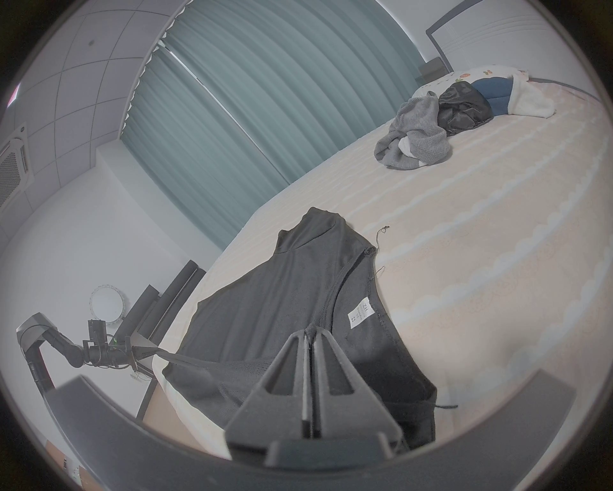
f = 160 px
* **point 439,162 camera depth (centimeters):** 24.2
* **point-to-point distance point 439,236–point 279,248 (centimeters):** 33.3
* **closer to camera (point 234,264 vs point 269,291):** point 269,291
